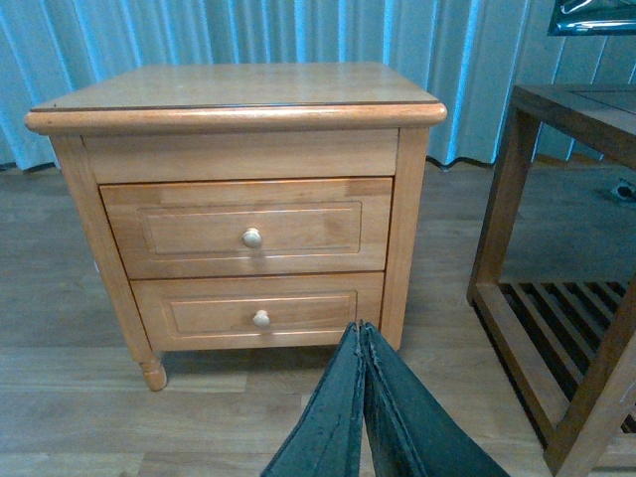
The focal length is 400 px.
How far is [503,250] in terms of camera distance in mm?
807

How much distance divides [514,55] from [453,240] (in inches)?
29.37

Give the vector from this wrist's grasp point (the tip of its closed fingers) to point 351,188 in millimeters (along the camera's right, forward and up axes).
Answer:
(33, 401, 92)

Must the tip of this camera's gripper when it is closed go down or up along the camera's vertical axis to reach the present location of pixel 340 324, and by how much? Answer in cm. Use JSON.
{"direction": "down", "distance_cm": 10.5}

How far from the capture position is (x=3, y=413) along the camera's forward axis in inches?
26.28

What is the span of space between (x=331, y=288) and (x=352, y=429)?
517mm

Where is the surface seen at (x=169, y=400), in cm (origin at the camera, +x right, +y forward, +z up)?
(-25.9, 68.1, -27.3)

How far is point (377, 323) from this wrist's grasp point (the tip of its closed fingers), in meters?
0.544

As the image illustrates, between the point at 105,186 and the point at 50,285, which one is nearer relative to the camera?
the point at 105,186

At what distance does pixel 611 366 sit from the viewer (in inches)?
17.90

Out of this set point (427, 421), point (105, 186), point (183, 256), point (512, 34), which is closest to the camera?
point (427, 421)

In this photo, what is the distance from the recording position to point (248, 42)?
4.683 ft

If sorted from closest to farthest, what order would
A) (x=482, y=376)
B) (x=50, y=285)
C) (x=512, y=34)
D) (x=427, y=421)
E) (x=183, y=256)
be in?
(x=427, y=421)
(x=183, y=256)
(x=482, y=376)
(x=50, y=285)
(x=512, y=34)

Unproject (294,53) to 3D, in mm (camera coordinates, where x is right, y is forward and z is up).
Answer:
(-89, 1444, 699)

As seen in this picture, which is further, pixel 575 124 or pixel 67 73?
pixel 67 73

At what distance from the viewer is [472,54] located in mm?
1391

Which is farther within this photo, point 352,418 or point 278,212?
point 278,212

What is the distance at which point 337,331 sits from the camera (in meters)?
0.633

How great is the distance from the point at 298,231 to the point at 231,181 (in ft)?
0.359

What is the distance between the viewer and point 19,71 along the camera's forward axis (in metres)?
1.439

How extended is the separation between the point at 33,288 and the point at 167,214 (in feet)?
2.207

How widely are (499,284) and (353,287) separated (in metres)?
0.441

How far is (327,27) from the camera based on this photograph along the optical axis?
1.397 meters

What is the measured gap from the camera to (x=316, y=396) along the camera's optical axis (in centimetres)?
7.3

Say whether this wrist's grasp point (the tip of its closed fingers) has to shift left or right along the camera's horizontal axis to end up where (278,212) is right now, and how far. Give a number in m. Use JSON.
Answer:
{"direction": "left", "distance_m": 0.060}

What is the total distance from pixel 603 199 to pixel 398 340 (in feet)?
3.621

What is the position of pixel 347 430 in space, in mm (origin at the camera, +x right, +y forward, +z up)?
(5, 67, -32)
